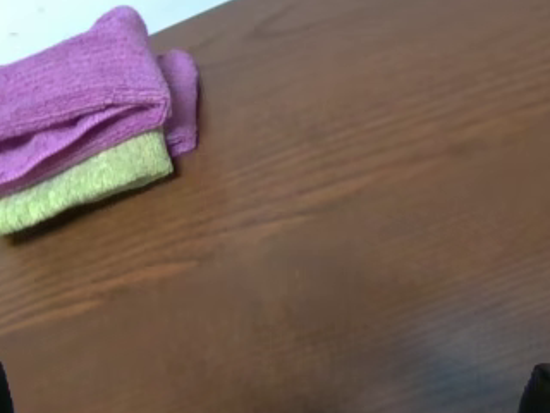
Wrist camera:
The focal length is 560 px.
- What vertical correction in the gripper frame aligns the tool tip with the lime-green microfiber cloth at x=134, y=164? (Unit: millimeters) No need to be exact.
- 77 millimetres down
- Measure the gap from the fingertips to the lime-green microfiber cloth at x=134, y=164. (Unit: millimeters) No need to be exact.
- Around 299 millimetres
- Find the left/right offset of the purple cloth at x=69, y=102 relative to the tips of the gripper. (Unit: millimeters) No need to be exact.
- 121 millimetres to the left
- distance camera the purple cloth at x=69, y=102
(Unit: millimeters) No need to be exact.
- Around 355 millimetres
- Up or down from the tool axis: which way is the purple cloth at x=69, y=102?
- Down
